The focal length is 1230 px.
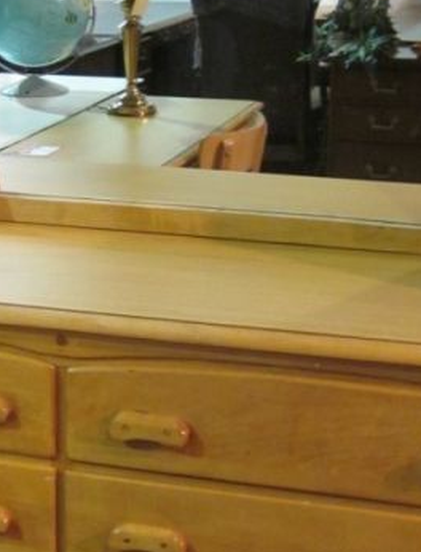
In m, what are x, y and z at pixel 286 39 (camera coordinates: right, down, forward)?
(0.11, -0.36, 1.90)

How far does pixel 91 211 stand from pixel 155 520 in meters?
0.56

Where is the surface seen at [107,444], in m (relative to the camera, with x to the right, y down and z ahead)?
(-0.14, 0.23, 1.63)

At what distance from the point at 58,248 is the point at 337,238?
0.42 m

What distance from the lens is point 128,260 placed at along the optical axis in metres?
1.81

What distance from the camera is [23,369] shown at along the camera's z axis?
1.62m

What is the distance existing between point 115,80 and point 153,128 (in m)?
0.10

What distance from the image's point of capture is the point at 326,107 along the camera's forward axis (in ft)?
6.24

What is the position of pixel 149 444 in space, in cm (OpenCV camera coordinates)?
(-8, 22, 161)

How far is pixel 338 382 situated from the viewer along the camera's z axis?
154 centimetres

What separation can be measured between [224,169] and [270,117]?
0.35ft

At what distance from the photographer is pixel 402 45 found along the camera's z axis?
6.06 feet

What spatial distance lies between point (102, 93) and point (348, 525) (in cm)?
82

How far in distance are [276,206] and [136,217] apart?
0.22m

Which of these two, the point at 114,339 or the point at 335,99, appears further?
the point at 335,99

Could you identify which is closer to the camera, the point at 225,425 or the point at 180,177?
the point at 225,425

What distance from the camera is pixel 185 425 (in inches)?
62.6

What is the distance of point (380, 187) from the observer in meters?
1.89

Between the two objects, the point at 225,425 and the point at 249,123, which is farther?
the point at 249,123

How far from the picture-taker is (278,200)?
6.27 ft

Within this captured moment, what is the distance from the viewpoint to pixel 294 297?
65.1 inches
